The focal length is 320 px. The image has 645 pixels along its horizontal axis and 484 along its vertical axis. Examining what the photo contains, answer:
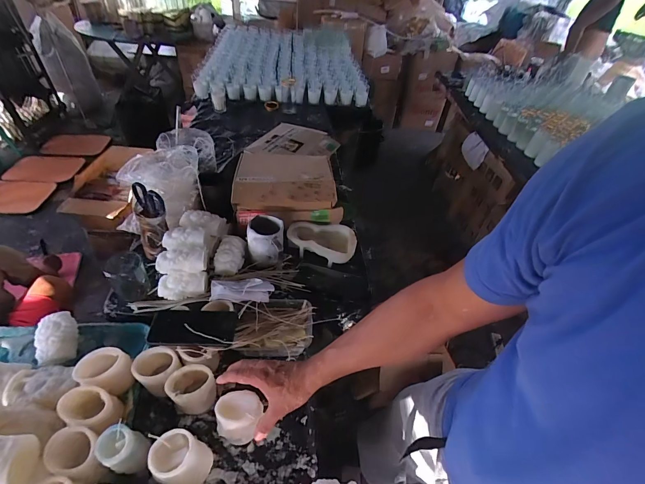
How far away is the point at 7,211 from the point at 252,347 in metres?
2.02

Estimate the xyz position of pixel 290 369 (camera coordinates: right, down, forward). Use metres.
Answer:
(-0.052, 0.207, 0.522)

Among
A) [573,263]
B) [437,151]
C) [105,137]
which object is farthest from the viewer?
[437,151]

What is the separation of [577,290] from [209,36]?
2857 millimetres

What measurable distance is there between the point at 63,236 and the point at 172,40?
60.23 inches

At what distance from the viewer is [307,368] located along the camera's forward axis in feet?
1.69

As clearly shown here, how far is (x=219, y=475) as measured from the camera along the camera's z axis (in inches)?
21.12

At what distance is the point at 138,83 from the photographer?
2289 millimetres

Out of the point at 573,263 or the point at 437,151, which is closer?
the point at 573,263

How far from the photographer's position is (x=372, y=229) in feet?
7.18

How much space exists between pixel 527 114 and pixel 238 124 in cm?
136.7

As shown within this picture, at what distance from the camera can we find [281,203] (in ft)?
2.74

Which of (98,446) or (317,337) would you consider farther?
(317,337)

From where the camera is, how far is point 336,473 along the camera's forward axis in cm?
103.2

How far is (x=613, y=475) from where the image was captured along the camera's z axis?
0.20 metres

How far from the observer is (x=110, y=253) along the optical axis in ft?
5.17

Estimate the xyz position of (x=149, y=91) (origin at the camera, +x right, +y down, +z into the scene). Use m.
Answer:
(-1.259, -1.092, 2.338)

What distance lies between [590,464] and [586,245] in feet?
0.47

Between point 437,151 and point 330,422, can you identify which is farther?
point 437,151

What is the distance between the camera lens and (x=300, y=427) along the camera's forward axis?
594 mm

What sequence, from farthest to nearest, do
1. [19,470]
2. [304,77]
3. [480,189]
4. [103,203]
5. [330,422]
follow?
1. [480,189]
2. [304,77]
3. [103,203]
4. [330,422]
5. [19,470]

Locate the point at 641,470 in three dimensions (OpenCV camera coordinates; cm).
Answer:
(17.9, 12.8, 18.1)

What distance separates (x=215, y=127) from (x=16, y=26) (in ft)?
5.88
